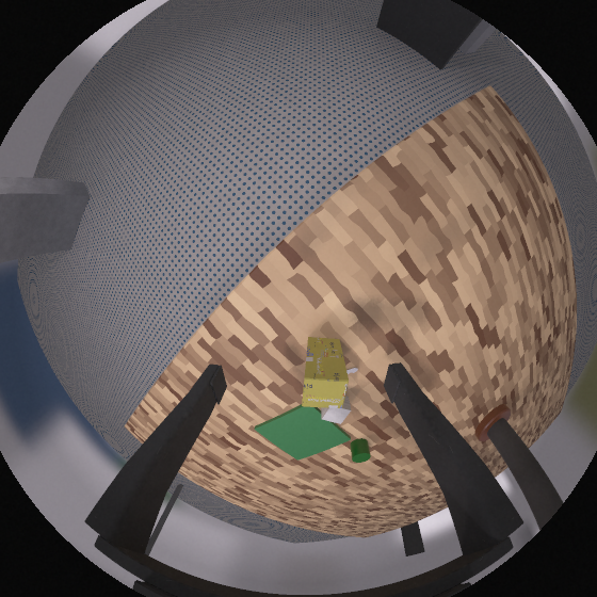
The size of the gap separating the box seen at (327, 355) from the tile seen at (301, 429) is 59 millimetres.
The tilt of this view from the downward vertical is 15°.
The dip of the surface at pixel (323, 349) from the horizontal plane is 90°.
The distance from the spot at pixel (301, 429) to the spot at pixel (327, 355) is 146 millimetres.
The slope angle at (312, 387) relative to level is 0°.
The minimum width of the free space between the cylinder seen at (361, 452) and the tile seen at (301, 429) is 12 millimetres.
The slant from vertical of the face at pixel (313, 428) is 90°.
